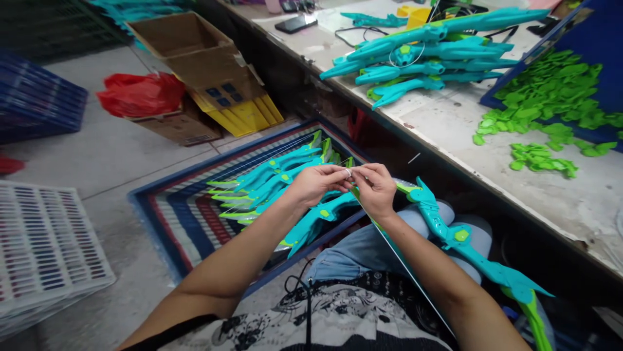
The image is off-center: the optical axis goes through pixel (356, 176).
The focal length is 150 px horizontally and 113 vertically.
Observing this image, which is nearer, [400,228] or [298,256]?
[400,228]

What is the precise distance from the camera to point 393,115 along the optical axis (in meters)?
0.414

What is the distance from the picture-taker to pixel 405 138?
0.432m

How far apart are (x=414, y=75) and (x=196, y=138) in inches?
53.12

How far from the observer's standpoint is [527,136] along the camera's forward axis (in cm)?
42.1

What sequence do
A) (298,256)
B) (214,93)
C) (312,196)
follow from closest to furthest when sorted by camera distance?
(312,196) → (298,256) → (214,93)

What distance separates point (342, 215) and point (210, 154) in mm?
1106

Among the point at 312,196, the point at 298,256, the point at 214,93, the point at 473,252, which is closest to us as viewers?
the point at 312,196

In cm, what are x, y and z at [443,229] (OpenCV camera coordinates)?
(21.5, 17.6, 38.3)

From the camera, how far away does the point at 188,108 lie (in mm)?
851

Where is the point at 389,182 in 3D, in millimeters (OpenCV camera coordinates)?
(51, 14, 243)

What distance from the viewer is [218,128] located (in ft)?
3.496

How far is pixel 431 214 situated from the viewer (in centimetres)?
39.6

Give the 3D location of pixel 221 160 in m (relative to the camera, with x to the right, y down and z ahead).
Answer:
(-0.568, -0.084, 0.649)

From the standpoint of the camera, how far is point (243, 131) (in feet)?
3.666

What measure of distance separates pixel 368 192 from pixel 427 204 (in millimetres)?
240

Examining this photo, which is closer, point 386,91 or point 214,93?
point 386,91

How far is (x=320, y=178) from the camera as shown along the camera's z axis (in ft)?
0.808

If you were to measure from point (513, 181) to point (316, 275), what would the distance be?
0.535m

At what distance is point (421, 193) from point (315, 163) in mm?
488

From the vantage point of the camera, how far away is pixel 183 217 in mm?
637

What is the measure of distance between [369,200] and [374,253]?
214 millimetres

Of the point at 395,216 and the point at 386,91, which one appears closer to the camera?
the point at 395,216
